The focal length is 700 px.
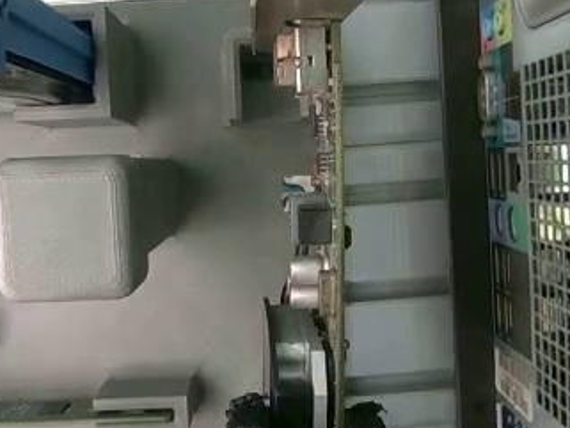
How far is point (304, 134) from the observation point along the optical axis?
0.910 feet

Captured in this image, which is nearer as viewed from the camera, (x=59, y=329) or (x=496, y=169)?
(x=496, y=169)

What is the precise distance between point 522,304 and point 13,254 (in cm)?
17.1

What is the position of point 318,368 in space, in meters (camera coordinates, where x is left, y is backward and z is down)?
(-0.007, -0.148, 0.033)

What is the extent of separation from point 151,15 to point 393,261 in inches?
5.40

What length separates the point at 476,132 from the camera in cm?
26.5

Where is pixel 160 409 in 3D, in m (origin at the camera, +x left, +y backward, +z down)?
(0.047, -0.262, 0.074)

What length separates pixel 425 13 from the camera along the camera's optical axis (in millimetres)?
276

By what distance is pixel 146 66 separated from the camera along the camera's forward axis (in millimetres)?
273

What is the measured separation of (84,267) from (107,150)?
0.145 meters

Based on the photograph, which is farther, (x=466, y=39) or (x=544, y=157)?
(x=466, y=39)

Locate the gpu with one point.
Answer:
(320, 231)

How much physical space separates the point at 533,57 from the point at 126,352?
187mm

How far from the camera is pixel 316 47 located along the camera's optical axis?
0.155 meters

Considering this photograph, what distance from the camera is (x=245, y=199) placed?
0.278 metres

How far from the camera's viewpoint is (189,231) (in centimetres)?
27.8

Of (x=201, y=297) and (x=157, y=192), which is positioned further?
(x=201, y=297)

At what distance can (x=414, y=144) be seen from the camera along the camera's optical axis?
0.282 metres
